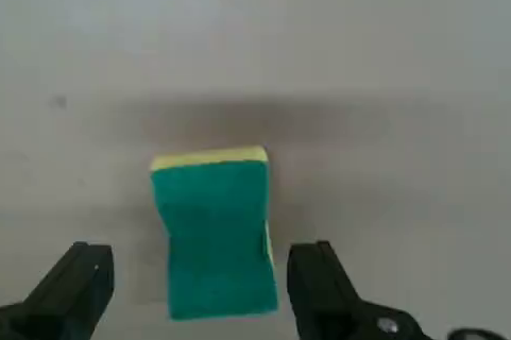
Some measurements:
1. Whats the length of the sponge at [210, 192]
10.0 centimeters
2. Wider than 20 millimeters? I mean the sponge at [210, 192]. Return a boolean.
True
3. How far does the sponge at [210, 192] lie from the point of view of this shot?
23.6 centimeters
